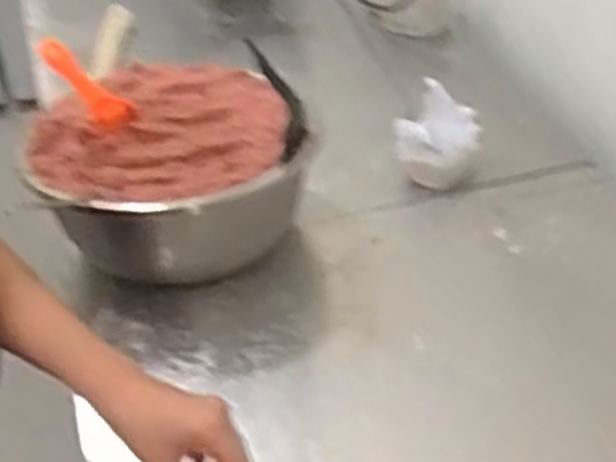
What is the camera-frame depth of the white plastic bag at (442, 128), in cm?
109.2
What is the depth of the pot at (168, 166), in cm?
94.9
